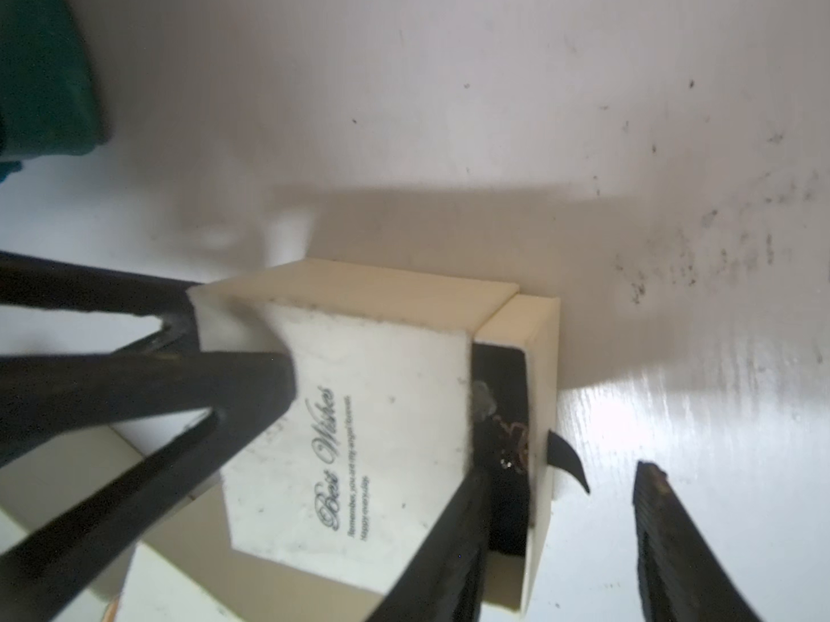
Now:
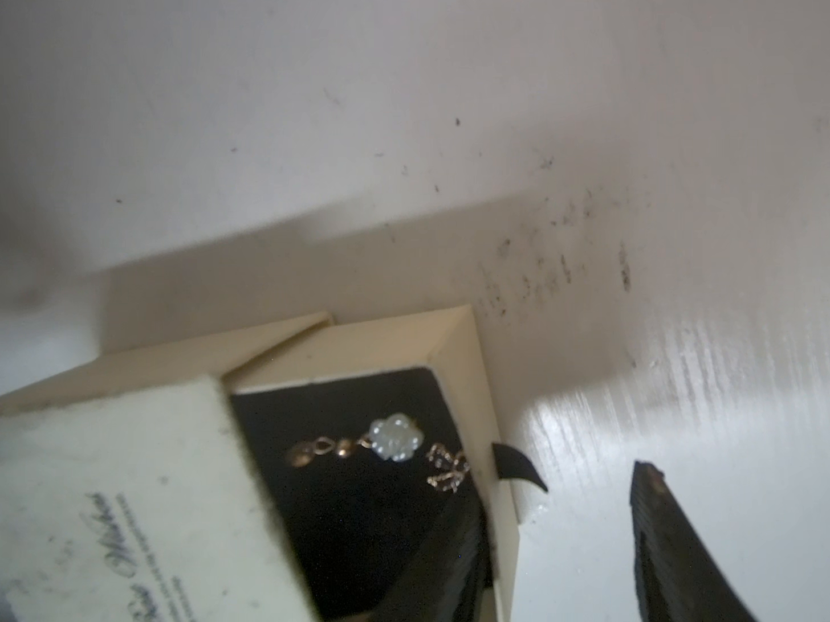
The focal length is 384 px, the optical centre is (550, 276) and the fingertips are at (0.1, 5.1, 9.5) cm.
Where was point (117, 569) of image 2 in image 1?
[319, 452]
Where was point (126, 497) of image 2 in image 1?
[353, 400]
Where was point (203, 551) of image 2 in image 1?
[399, 466]
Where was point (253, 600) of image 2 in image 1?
[424, 520]
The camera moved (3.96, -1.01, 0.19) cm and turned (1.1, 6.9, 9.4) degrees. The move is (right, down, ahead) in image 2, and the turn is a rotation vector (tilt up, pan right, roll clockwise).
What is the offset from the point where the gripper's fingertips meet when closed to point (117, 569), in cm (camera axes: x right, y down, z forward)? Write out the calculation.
Same point in image 1: (319, 452)
Lens distortion: small
With the camera's turn undone = (319, 452) rotated by (-1.1, -6.9, -9.4) degrees = (285, 519)
Disparity in x = 285 - 117 = 168 px
Pixels from centre = 285 - 550 = -265 px
Depth = (focal length * move right - pixels from centre * move ahead) / disparity = (384 * 3.96 - (-265) * 0.19) / 168 = (1520.64 - (-50.35)) / 168 = 1570.99 / 168 = 9.4 cm
Right of the camera ~ -10.7 cm
Down from the camera ~ 6.7 cm
Offset = (right, down, depth) - fingertips = (-10.7, 6.7, 9.4) - (0.1, 5.1, 9.5) = (-10.8, 1.6, -0.1) cm
Between the fingers? no
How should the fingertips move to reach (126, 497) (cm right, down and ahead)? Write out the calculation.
Same point in image 1: (353, 400)
Lens distortion: small
With the camera's turn undone = (353, 400) rotated by (-1.1, -6.9, -9.4) degrees = (315, 454)
Disparity in x = 315 - 126 = 189 px
Pixels from centre = 315 - 550 = -235 px
Depth = (focal length * move right - pixels from centre * move ahead) / disparity = (384 * 3.96 - (-235) * 0.19) / 189 = (1520.64 - (-44.65)) / 189 = 1565.29 / 189 = 8.3 cm
Right of the camera ~ -9.2 cm
Down from the camera ~ 4.4 cm
Offset = (right, down, depth) - fingertips = (-9.2, 4.4, 8.3) - (0.1, 5.1, 9.5) = (-9.3, -0.7, -1.2) cm
Between the fingers? no
